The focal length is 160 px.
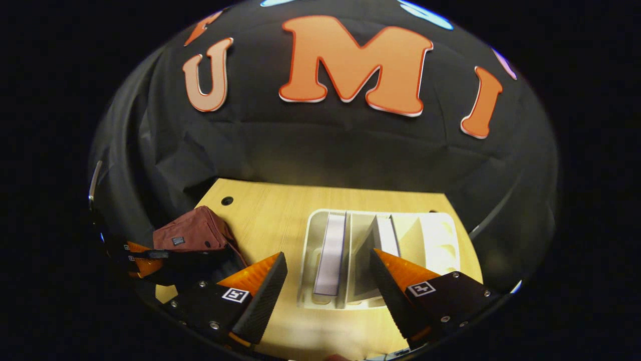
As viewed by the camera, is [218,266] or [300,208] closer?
[218,266]

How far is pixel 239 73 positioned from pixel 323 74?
22.3 centimetres

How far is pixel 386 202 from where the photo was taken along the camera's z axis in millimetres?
603

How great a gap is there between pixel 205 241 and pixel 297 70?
0.523 m

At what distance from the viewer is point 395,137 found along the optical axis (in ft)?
1.282

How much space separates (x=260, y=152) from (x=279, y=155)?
0.066 m

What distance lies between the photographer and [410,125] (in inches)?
13.84

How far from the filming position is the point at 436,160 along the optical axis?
428 millimetres

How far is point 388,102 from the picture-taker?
1.019 ft

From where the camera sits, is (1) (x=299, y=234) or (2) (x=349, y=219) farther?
(1) (x=299, y=234)

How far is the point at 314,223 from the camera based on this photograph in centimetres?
32.1

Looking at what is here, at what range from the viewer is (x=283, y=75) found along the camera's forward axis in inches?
11.33

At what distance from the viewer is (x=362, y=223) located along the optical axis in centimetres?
31.9

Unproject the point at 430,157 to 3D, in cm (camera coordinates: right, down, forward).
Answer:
(35.4, -9.8, 42.5)

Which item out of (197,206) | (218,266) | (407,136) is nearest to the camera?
(218,266)

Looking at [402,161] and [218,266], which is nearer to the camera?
[218,266]

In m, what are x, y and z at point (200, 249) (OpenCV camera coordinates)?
(-0.312, 0.189, 0.288)

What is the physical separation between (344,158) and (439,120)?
322 millimetres

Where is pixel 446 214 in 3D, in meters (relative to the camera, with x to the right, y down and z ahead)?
(0.298, 0.082, 0.288)

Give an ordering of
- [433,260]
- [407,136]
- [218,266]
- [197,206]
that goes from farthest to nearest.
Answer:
[197,206] → [407,136] → [218,266] → [433,260]

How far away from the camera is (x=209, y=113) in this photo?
362 mm

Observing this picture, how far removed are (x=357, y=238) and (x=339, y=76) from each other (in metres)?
0.434

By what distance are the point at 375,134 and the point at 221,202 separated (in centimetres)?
60.7
